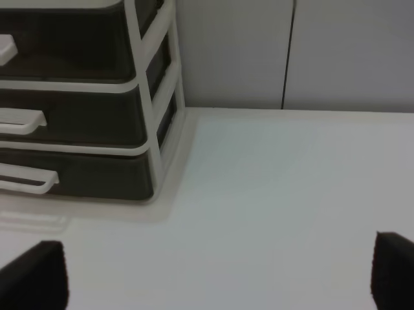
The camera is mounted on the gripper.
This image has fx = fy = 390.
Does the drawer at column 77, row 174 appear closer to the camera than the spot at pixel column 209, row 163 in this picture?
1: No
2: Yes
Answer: 2
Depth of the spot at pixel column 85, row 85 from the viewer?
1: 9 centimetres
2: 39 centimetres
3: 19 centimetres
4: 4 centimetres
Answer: 2
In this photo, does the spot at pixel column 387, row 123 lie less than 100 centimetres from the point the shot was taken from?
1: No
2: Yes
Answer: 2
